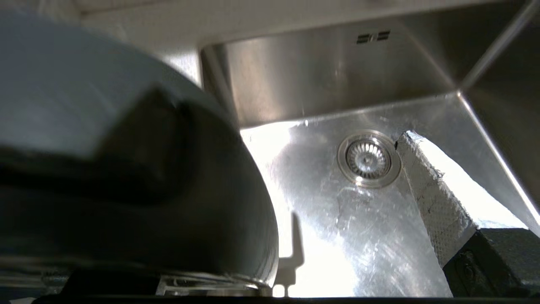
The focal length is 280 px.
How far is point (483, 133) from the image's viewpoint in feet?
1.718

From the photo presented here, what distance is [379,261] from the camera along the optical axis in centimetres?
44.3

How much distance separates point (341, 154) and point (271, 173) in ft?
0.460

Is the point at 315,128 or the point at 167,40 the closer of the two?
the point at 167,40

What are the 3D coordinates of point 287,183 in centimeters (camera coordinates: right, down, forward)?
(3.1, 5.1, 50.1)

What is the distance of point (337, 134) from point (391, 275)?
0.849 ft

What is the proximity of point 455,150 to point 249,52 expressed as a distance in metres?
0.423

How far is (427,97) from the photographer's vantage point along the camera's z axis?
1.798 feet

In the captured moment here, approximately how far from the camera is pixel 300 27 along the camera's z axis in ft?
1.222

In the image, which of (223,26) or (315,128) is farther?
(315,128)

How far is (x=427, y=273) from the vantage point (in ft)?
1.424

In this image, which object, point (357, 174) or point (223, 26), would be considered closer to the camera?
point (223, 26)

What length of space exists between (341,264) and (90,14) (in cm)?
51.7

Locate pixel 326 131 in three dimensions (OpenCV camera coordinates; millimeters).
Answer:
(107, -47, 533)

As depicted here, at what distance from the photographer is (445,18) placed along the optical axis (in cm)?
38.7

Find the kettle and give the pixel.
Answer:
(126, 202)

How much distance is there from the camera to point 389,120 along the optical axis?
0.537 meters

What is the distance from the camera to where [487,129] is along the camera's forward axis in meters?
0.518
